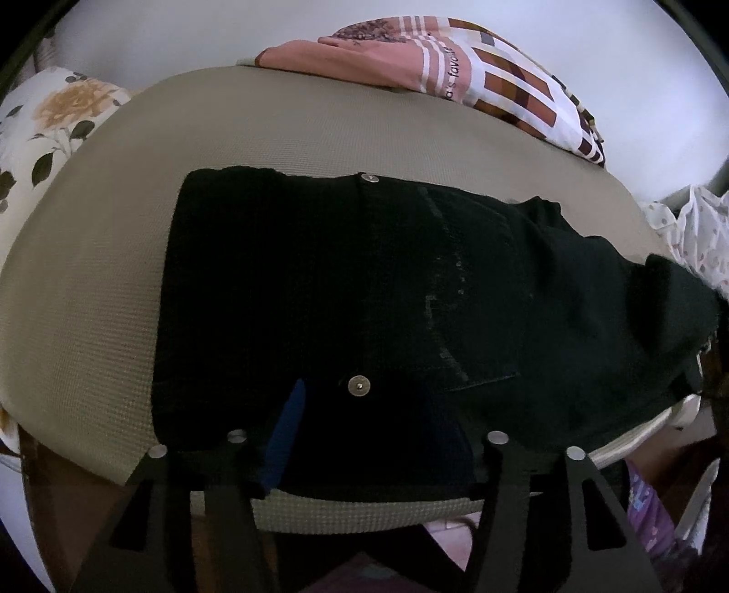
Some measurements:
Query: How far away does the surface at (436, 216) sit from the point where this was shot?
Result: About 5.9 inches
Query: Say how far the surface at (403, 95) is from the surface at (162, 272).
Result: About 15.7 inches
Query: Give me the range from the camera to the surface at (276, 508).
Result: About 4.3 inches
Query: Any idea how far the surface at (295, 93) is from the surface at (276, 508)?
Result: About 16.8 inches
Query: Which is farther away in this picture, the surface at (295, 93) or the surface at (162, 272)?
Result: The surface at (295, 93)
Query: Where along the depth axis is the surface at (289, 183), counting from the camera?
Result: About 5.3 inches
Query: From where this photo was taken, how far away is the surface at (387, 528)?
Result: About 4.5 inches
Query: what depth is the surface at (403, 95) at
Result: About 13.0 inches
